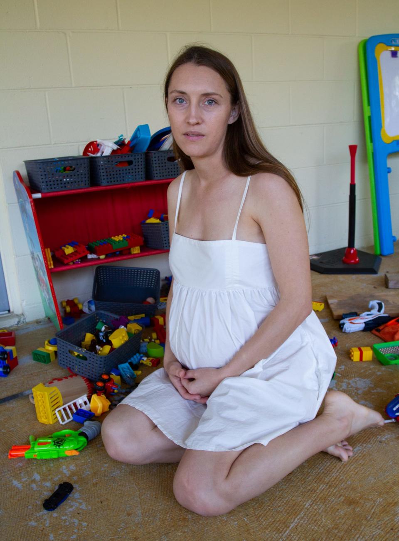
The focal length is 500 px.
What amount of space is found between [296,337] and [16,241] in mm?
1749

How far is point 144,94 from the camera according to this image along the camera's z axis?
9.02 feet

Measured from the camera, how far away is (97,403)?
1.76 metres

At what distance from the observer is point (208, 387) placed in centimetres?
137

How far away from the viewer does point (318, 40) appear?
323 cm

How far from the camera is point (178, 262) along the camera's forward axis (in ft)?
4.83

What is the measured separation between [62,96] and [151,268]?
101 centimetres

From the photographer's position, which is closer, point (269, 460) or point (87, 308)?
point (269, 460)

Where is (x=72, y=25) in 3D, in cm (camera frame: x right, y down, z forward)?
(-64, -123, 248)

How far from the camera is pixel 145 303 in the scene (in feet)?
8.70

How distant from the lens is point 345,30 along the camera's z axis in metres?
3.30

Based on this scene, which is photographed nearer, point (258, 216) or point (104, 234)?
point (258, 216)

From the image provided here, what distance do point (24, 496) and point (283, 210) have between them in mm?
1065

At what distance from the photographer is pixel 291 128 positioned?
3.27 m

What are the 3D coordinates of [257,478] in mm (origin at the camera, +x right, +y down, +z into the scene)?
(141, 510, 1212)

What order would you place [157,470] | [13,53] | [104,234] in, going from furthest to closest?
[104,234], [13,53], [157,470]

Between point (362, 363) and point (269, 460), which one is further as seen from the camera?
point (362, 363)

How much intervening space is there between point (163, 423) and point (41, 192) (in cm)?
137

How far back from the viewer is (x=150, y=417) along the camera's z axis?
1385mm

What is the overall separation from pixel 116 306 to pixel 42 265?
0.47m

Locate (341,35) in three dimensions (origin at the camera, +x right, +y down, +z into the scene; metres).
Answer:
(0.94, -1.56, 3.29)

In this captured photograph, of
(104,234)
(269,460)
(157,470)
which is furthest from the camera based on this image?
(104,234)

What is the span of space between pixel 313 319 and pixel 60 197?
1691 millimetres
